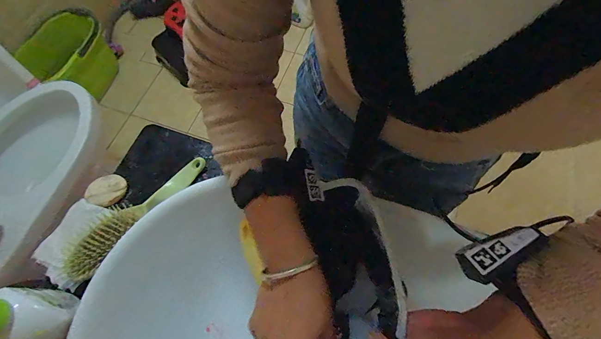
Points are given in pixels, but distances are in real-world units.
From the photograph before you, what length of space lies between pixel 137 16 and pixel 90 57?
51.3 centimetres

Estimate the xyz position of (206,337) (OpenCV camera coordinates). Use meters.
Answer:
(-0.129, 0.231, 0.411)

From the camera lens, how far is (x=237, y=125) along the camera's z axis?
28.1 centimetres

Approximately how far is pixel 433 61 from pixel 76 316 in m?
0.425

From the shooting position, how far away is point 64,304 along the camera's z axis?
34.5 centimetres

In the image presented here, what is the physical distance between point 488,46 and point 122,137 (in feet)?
5.168

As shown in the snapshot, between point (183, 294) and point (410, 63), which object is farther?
point (183, 294)

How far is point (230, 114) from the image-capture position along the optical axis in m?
0.280

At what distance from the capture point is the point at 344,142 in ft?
1.295

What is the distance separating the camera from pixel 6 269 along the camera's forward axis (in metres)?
0.801

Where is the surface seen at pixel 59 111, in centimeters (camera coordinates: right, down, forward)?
(-89.7, -21.5, 111.2)

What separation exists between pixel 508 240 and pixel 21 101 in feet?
4.366

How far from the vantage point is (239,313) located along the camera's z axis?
1.429 ft

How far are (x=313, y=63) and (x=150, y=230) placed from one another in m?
0.312

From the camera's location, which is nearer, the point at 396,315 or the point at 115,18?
the point at 396,315

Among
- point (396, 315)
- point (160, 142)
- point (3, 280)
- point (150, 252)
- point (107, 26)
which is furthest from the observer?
point (107, 26)

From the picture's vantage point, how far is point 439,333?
257 mm

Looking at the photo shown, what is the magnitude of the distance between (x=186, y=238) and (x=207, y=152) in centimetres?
13.5

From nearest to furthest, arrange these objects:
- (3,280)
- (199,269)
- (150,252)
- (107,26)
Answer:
(150,252), (199,269), (3,280), (107,26)

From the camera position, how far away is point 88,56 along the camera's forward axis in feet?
4.363

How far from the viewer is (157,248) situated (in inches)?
15.11

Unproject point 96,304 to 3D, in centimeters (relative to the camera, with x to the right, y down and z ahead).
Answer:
(-23.4, 15.5, 34.2)
